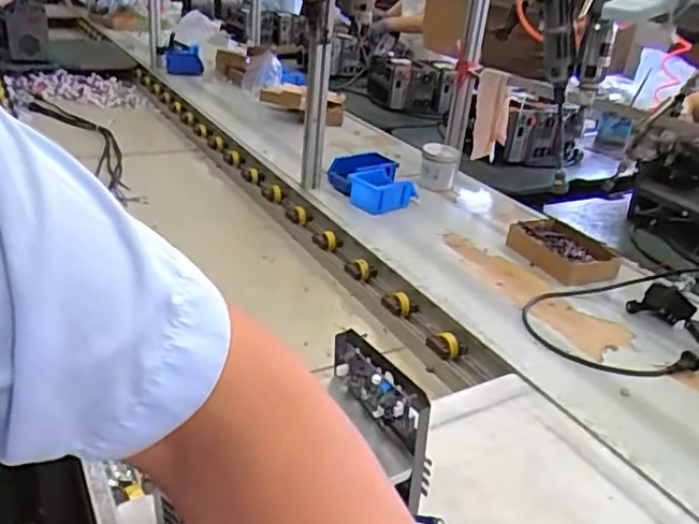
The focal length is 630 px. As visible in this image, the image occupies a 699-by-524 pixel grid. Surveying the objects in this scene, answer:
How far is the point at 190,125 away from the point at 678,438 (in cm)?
181.2

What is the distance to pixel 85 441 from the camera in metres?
0.242

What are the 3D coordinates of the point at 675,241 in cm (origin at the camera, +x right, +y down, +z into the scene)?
(81.7, -5.2, 158.2)

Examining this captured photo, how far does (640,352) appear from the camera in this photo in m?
1.085

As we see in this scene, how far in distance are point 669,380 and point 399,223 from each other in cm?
69.7

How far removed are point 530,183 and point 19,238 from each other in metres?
1.801

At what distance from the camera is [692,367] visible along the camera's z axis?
104.8cm

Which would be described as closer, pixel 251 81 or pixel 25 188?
pixel 25 188

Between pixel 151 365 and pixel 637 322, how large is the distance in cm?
115.5

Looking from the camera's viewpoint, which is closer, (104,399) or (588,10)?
(104,399)

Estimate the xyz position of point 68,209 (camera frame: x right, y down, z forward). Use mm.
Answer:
(-102, -19, 229)

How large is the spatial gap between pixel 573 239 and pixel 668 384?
1.631ft

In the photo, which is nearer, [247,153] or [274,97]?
[247,153]

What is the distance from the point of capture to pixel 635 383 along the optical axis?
1001 mm

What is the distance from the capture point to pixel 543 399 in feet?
3.088

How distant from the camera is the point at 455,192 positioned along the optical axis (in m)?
1.704

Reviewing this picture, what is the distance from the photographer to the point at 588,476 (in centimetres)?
79.7

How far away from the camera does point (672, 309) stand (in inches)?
46.25

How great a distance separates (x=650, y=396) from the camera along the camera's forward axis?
0.979m

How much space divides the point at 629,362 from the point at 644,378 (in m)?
0.046

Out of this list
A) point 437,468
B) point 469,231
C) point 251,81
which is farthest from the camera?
point 251,81

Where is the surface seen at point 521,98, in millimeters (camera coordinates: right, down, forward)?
(542, -516, 1992)

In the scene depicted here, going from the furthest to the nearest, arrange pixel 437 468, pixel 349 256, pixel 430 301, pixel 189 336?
pixel 349 256 → pixel 430 301 → pixel 437 468 → pixel 189 336
